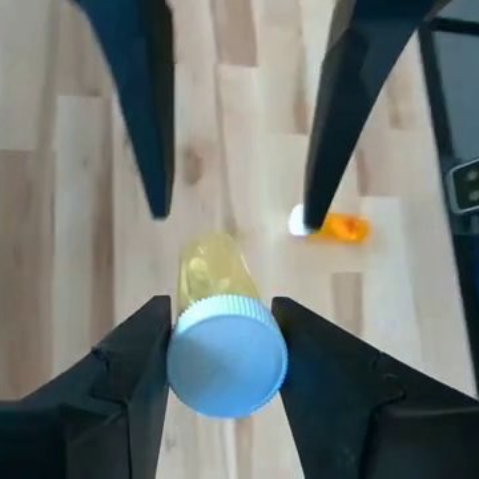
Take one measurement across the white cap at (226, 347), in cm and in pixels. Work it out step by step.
Actual span ≈ 2.6 cm
Opposite edges: (226, 296), (226, 417)
Apparent span = 417 - 296 = 121 px
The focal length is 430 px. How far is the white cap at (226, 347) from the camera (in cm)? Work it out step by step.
Depth = focal length · actual span / apparent span = 430 · 2.6 / 121 = 9.2 cm
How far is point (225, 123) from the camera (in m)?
0.374
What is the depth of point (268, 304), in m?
0.349
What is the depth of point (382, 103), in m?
0.419
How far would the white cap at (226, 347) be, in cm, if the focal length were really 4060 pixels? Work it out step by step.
Depth = focal length · actual span / apparent span = 4060 · 2.6 / 121 = 87.2 cm
